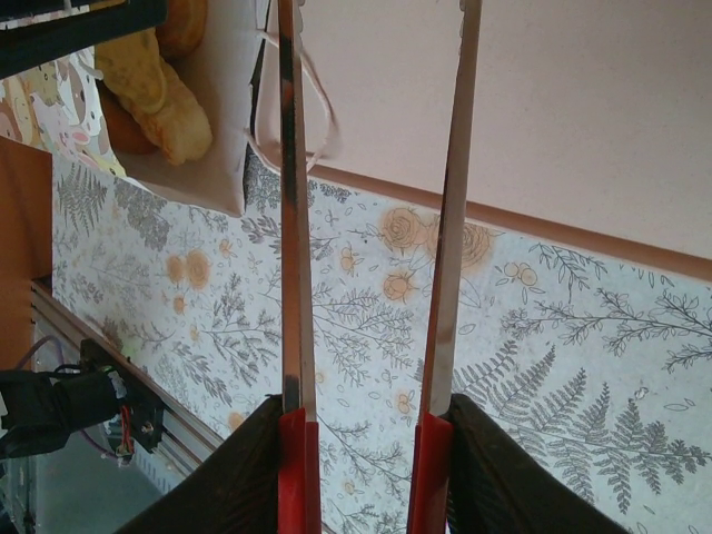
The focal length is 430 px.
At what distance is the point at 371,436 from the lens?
0.319 meters

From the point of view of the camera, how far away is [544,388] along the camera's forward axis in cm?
24.0

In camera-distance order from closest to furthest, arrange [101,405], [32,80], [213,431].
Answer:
[32,80], [213,431], [101,405]

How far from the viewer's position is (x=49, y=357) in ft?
2.308

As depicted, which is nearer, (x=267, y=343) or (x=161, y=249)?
(x=267, y=343)

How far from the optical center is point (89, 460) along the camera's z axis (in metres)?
0.652

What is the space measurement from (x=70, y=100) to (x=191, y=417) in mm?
326

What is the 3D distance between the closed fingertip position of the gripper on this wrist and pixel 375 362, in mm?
216

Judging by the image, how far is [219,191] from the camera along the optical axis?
1.267 ft

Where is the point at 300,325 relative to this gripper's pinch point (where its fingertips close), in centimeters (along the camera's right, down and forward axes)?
(-1.4, -2.1, -0.5)

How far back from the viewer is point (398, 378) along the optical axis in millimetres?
299

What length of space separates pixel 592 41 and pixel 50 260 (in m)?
0.833

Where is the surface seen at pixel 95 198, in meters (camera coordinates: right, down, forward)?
(-0.338, -0.093, 0.554)

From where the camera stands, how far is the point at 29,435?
443 millimetres

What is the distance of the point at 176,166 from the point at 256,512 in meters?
0.377

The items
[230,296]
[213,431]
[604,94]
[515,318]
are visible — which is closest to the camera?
[604,94]

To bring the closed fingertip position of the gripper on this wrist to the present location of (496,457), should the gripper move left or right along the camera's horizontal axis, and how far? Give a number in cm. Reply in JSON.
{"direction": "right", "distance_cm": 1.9}

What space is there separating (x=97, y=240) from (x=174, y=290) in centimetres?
18.6

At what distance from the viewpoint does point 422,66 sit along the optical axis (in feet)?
0.858

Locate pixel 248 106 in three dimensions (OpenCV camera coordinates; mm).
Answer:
(-91, -138, 361)

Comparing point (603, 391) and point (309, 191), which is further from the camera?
point (309, 191)

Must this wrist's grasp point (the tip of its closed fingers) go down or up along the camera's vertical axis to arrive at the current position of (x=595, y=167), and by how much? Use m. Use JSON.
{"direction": "up", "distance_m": 0.083}

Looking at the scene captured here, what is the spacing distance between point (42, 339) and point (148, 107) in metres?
0.569

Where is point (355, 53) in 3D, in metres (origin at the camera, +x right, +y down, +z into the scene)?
(-0.002, -0.146, 0.290)

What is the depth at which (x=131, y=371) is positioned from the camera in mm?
531

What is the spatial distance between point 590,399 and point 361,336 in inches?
5.93

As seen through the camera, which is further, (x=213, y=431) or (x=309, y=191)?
(x=213, y=431)
